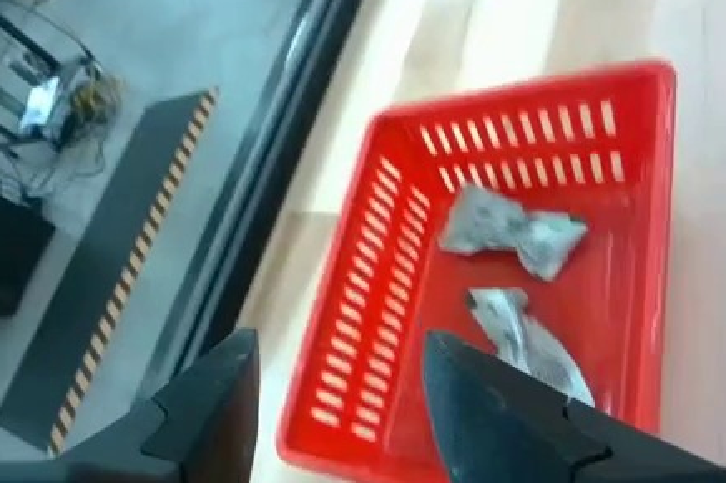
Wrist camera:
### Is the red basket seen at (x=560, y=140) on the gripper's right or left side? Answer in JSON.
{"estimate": "right"}

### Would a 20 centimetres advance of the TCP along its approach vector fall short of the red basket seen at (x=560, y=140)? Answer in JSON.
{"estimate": false}

